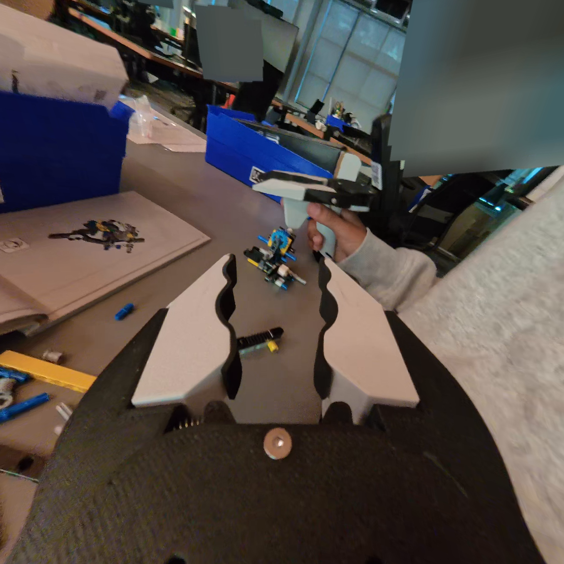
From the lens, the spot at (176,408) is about 6.0 centimeters away.
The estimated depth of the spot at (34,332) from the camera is 15.5 centimeters.
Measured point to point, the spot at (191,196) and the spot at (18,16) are 22.4 centimeters apart.
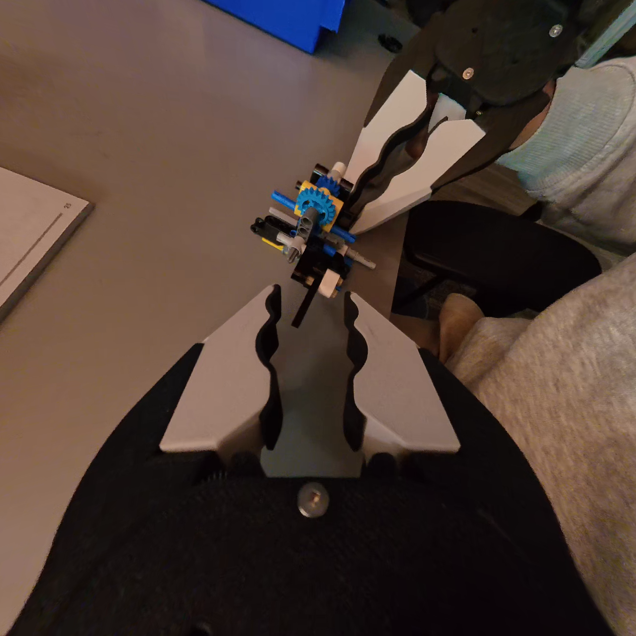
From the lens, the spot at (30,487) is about 11.5 centimeters away.
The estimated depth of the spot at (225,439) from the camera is 6.4 centimeters.
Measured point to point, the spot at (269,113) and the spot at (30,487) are 28.6 centimeters apart.
